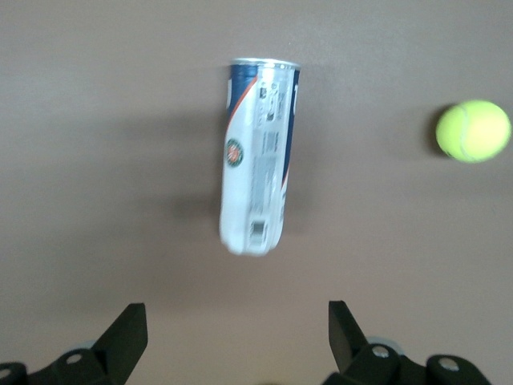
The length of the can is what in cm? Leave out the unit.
21.3
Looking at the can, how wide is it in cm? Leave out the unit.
7.2
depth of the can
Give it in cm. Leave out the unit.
30.8
